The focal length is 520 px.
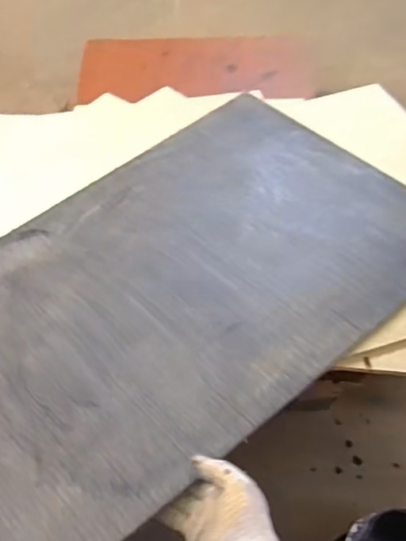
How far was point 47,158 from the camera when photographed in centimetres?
91.7

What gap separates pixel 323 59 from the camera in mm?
1543

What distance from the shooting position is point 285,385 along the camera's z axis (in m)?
0.667

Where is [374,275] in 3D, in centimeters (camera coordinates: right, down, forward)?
(23.2, 1.9, 80.5)

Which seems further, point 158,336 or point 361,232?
point 361,232

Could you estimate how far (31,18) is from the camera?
176.7cm

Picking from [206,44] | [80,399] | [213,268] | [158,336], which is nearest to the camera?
[80,399]

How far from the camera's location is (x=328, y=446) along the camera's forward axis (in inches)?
35.59

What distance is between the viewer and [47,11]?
5.929ft

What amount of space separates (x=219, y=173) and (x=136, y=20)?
1.039m

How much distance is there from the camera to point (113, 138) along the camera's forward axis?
963mm

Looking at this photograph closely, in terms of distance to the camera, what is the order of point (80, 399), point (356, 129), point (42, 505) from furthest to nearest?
1. point (356, 129)
2. point (80, 399)
3. point (42, 505)

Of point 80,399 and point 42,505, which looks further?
point 80,399

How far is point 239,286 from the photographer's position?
760 mm

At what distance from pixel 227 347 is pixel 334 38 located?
117.7 cm

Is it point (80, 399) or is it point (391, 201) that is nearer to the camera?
point (80, 399)

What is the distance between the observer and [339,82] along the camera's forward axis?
138.9 cm

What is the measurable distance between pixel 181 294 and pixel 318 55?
102.1 cm

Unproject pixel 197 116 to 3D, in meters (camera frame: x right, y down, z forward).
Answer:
(-0.020, -0.258, 1.014)

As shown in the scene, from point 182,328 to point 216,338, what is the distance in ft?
0.151

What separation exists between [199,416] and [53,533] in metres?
0.224

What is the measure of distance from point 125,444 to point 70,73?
48.41 inches

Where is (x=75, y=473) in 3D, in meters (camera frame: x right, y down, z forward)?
(-0.146, 0.237, 0.564)
